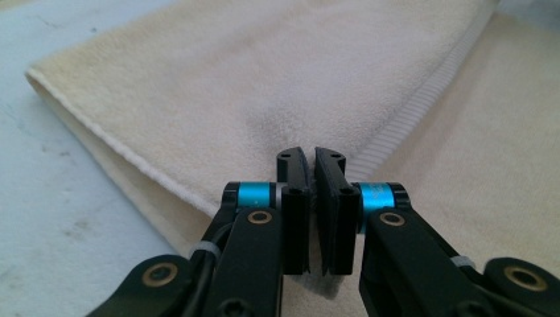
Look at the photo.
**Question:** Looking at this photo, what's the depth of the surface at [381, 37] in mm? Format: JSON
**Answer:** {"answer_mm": 236}

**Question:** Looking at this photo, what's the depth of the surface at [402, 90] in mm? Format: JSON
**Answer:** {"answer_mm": 192}

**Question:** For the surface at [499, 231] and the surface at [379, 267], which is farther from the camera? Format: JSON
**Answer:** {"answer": "surface at [499, 231]"}

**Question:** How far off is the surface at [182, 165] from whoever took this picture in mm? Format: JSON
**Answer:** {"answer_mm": 162}

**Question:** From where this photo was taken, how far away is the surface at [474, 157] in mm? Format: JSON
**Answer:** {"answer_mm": 179}

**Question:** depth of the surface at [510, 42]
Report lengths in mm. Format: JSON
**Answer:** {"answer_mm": 257}

